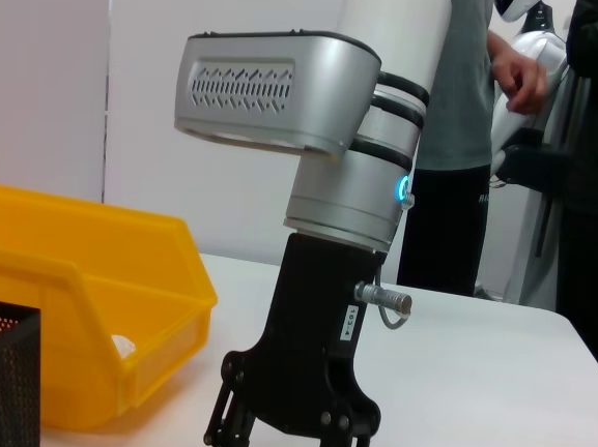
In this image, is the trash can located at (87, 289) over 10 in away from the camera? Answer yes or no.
Yes
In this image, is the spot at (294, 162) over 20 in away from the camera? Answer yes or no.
Yes
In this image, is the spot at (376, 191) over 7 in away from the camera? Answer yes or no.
Yes
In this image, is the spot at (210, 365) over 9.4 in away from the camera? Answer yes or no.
Yes
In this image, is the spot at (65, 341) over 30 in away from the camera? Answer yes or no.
No
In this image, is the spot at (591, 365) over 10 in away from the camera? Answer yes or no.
Yes
